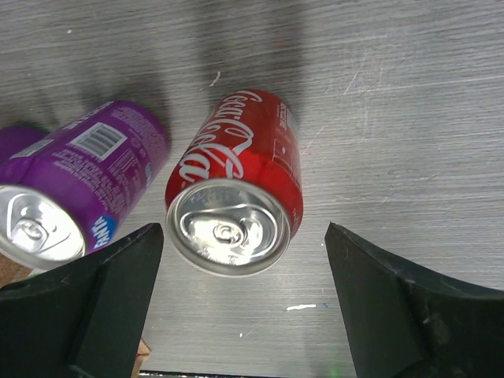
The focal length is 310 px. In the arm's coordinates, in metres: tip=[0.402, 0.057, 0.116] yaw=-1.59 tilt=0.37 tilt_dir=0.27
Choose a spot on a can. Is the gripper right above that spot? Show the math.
Can: at (233, 196)
Where the gripper would land: (243, 229)
Offset right in the image ~ -0.003 m
Offset up in the image ~ 0.027 m
Image right, in the arm's axes = (cos(yaw), sin(yaw)) = (cos(-1.59), sin(-1.59)) = (-0.019, -1.000)
Image up, in the arm's axes = (-sin(yaw), cos(yaw)) = (1.000, -0.019)
Move = offset right * image right + offset up * image up = -0.003 * (-0.019, -1.000) + 0.027 * (1.000, -0.019) = (0.027, 0.002) m
New position = tip + move = (0.402, 0.057) + (0.027, 0.002) = (0.429, 0.059) m
Length of the move = sqrt(0.027**2 + 0.002**2) = 0.027 m
Lined up (within 0.02 m)? 0.027 >= 0.02, so no
